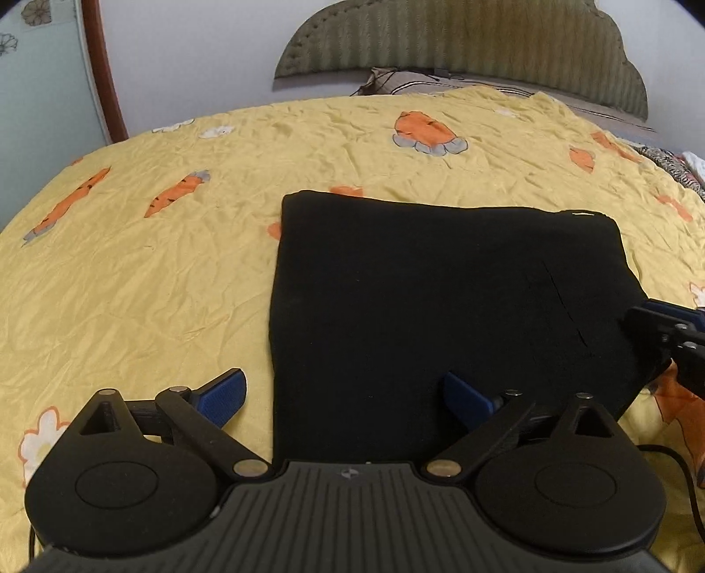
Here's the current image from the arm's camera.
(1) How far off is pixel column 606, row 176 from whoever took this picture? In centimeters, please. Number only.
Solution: 35.9
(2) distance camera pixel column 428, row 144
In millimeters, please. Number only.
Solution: 398
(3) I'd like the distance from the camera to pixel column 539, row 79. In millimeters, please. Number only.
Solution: 1102
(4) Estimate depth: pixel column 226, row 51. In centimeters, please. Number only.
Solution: 97.4
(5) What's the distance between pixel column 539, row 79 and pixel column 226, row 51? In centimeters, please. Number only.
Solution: 138.9
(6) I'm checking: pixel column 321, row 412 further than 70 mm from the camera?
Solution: Yes
